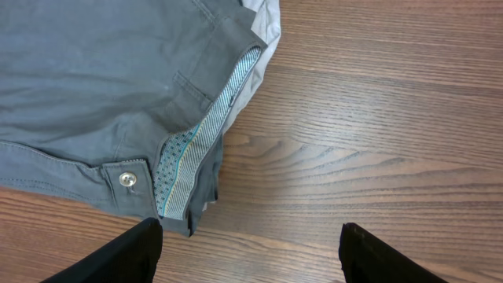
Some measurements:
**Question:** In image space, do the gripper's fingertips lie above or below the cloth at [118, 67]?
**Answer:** below

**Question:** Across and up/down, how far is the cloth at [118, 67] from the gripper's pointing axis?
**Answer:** left 126 mm; up 30 mm

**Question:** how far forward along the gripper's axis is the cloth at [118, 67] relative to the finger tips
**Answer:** 175 mm

